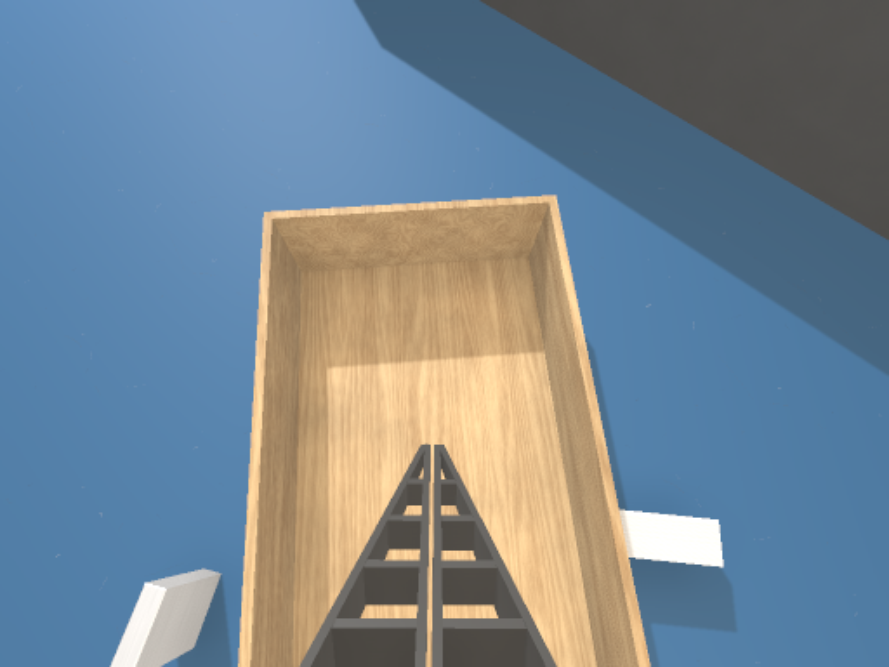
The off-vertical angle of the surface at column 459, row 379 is 90 degrees.
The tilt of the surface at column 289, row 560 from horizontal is 88 degrees.
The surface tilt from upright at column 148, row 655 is 1 degree.
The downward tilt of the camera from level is 69 degrees.
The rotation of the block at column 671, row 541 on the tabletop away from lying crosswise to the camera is 5 degrees.
